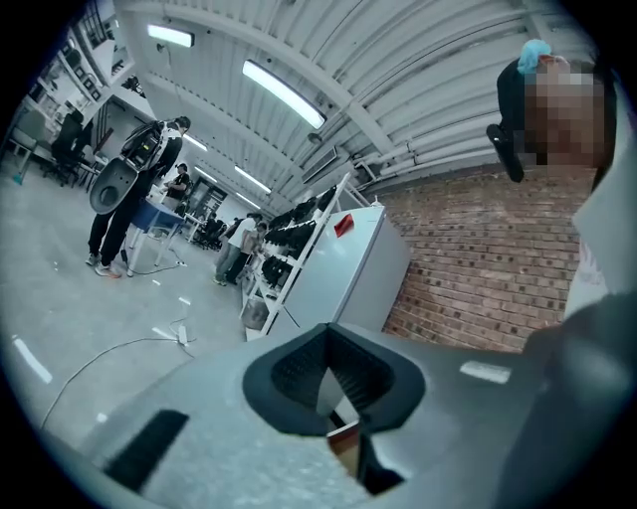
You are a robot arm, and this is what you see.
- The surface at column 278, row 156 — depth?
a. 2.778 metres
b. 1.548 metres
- a. 2.778 metres
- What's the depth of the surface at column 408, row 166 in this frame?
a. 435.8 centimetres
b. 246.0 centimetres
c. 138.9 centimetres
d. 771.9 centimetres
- c. 138.9 centimetres
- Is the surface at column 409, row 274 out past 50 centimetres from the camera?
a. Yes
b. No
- a. Yes
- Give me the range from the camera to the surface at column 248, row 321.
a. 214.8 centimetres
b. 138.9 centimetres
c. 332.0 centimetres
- b. 138.9 centimetres
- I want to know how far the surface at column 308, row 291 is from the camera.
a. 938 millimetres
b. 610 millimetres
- a. 938 millimetres
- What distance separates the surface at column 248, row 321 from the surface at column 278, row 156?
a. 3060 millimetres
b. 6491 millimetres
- a. 3060 millimetres
